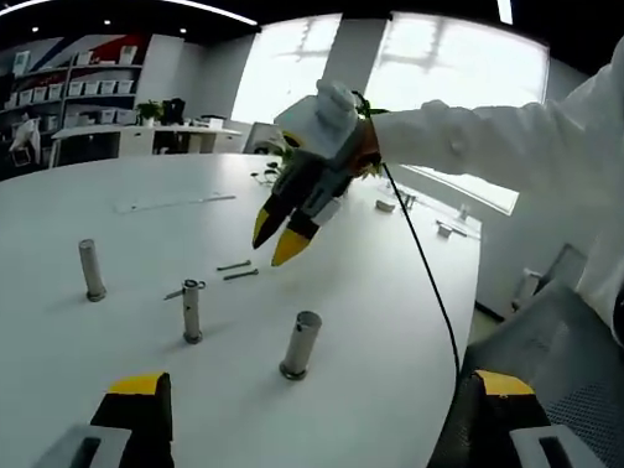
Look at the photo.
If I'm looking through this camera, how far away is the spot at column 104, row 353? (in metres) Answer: The depth is 0.158 metres.
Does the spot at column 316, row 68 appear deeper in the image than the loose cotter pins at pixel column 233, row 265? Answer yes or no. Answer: yes
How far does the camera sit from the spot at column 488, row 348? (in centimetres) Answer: Somewhere near 25.5 centimetres.
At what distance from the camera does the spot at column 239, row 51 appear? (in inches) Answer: I'd say 144.4 inches.
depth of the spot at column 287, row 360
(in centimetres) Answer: About 20.2 centimetres.
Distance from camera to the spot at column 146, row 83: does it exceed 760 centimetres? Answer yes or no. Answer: no
